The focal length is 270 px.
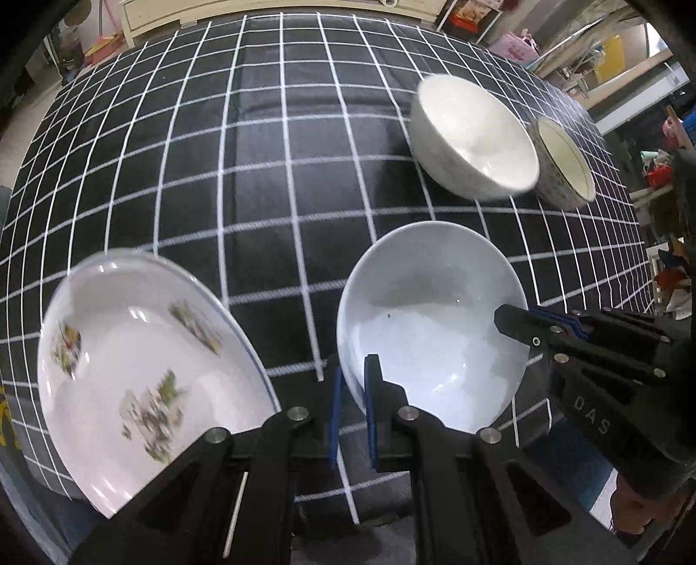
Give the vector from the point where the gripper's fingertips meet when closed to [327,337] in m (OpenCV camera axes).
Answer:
(-0.014, -0.008, 0.029)

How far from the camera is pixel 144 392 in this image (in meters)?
0.121

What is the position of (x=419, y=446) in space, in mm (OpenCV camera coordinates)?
(18, 42, 63)

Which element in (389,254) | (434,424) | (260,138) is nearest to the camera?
(434,424)

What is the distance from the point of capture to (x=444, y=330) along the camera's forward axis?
15.7cm

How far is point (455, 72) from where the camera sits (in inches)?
9.16

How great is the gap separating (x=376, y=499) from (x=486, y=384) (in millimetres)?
112

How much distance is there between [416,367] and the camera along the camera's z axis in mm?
150

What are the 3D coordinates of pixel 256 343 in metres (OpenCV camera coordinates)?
(-0.056, 0.030, 0.149)

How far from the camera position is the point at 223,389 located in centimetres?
13.2

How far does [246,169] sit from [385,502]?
257 mm

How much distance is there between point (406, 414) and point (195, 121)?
24.3cm

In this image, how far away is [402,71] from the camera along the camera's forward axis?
0.692ft

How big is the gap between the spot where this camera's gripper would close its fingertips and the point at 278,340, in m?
0.049

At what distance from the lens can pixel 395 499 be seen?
0.493 feet

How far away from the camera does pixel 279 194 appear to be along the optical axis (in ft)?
0.545

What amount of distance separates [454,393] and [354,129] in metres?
0.204

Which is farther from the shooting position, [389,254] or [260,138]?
[260,138]

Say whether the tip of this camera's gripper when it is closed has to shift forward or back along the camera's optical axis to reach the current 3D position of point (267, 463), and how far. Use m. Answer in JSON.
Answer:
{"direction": "back", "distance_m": 0.075}

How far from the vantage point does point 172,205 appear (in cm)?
14.7

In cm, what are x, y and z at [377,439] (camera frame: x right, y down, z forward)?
(0.8, 4.4, 7.1)

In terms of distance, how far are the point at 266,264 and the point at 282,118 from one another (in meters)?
0.122

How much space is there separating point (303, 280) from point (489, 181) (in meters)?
0.129

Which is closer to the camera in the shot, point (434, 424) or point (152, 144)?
point (434, 424)

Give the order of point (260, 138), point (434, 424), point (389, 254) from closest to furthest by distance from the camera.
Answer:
point (434, 424)
point (389, 254)
point (260, 138)

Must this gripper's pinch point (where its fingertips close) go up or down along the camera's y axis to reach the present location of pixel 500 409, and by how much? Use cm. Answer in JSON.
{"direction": "down", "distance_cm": 2.8}
